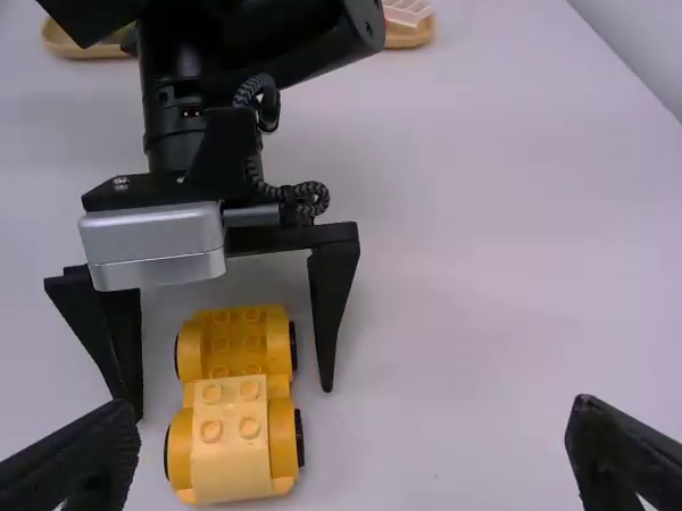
How far into the scene is pixel 402,25, counting from the camera, in centimeters?
I'd say 44.7 cm.
If you measured from the camera, would pixel 507,357 or pixel 116,433 be closer?
Pixel 116,433, I think.
How far back from pixel 238,6 is pixel 565,416 along the optical axis, in centimeters?
Something like 5.3 cm.
Relative to the camera, is pixel 417,227 farther off than pixel 74,123?
no
Based on this photo, what's the distance between pixel 507,357 and pixel 74,123, in centimeters?
That's roughly 36.8 cm.
Please give distance of pixel 402,25 from pixel 116,433. (in centimeters)
Roughly 46.0 cm.
What's the distance between pixel 565,416 and pixel 238,6, in centimeters?
That's roughly 25.6 cm.
